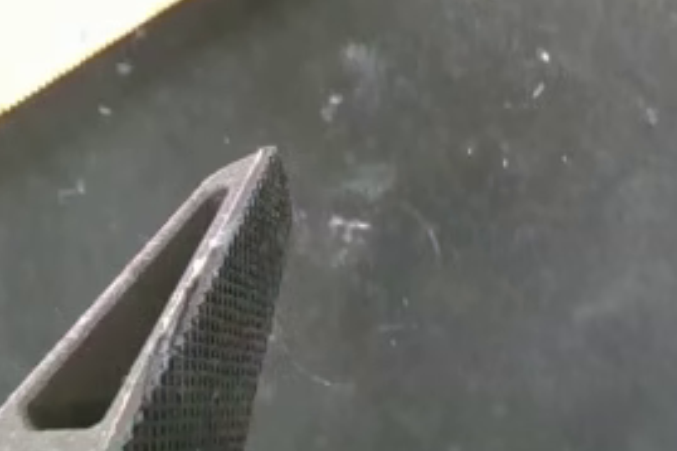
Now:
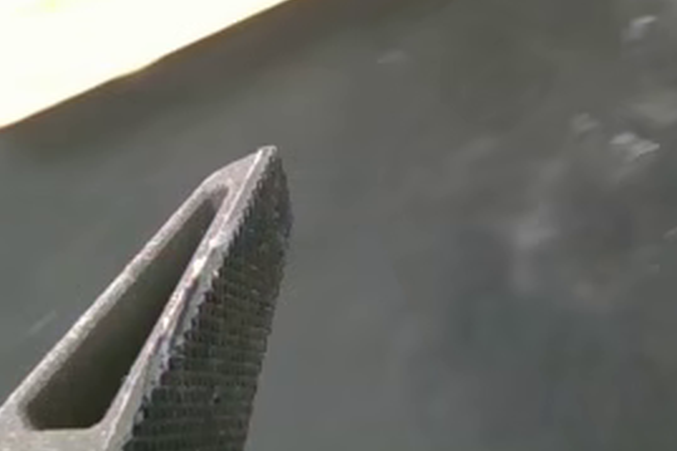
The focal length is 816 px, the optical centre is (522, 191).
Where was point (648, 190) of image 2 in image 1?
[372, 266]
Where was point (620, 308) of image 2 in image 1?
[369, 393]
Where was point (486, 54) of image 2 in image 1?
[177, 165]
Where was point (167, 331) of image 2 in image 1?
on the gripper
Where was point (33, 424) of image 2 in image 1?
on the gripper
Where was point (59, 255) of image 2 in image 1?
out of view
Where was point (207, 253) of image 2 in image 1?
on the gripper
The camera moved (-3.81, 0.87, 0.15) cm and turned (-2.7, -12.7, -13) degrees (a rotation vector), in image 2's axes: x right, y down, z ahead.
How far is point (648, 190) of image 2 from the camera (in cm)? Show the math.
Same point in image 1: (372, 266)
Lens distortion: small
With the camera's turn undone = (372, 266) rotated by (2.7, 12.7, 13) degrees = (545, 212)
Parallax in x = 545 - 648 = -103 px
Pixels from centre = 545 - 522 = 23 px
Depth = (focal length * move right - pixels from centre * move ahead) / parallax = (816 * (-3.81) - 23 * 0.15) / (-103) = (-3108.96 - 3.45) / (-103) = -3112.41 / (-103) = 30.2 cm
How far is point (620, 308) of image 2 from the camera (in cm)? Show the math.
Same point in image 1: (369, 393)
Lens distortion: small
With the camera's turn undone = (369, 393) rotated by (2.7, 12.7, 13) degrees = (515, 331)
Parallax in x = 515 - 620 = -105 px
Pixels from centre = 515 - 522 = -7 px
Depth = (focal length * move right - pixels from centre * move ahead) / parallax = (816 * (-3.81) - (-7) * 0.15) / (-105) = (-3108.96 - (-1.05)) / (-105) = -3107.91 / (-105) = 29.6 cm
